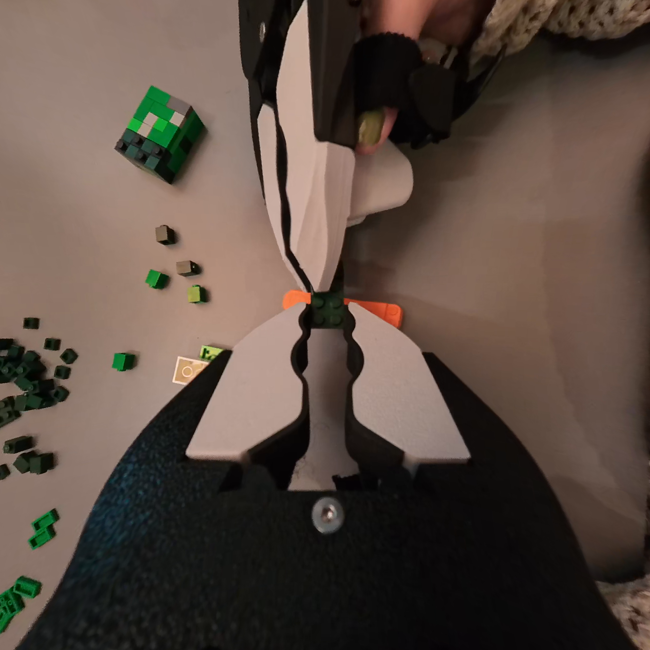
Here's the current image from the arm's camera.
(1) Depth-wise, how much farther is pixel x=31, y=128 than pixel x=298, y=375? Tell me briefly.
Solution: 11.7 centimeters more distance.
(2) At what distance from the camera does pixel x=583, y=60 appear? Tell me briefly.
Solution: Somewhere near 16.9 centimeters.
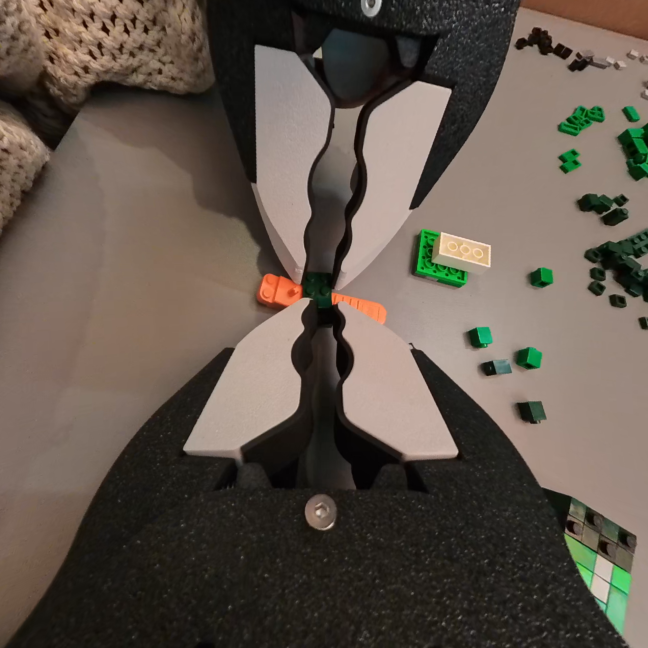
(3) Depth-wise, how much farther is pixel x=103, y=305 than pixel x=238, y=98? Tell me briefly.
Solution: 5.1 centimeters more distance.
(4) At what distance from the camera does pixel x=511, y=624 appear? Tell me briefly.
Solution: Somewhere near 3.8 centimeters.
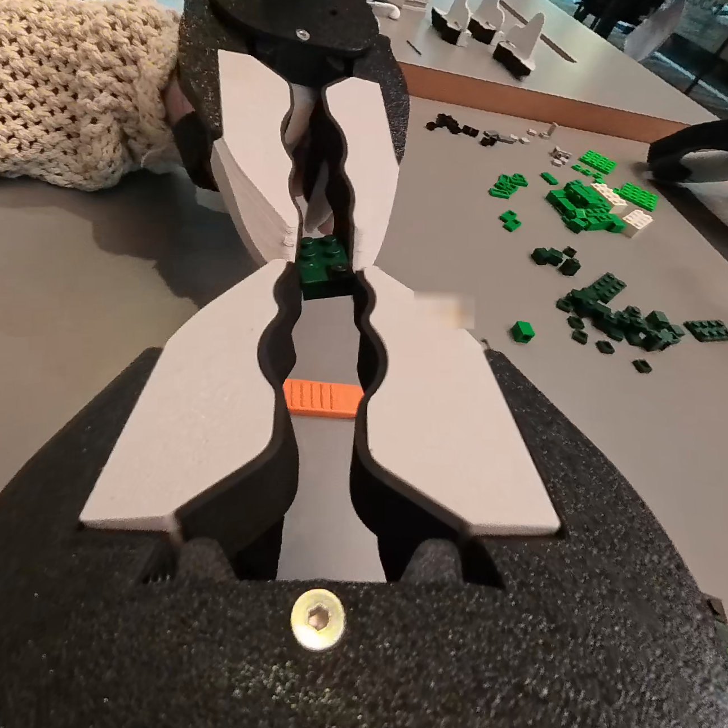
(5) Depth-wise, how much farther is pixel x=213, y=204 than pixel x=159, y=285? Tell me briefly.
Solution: 4.8 centimeters more distance.
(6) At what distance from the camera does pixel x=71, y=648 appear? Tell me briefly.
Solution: Somewhere near 4.8 centimeters.
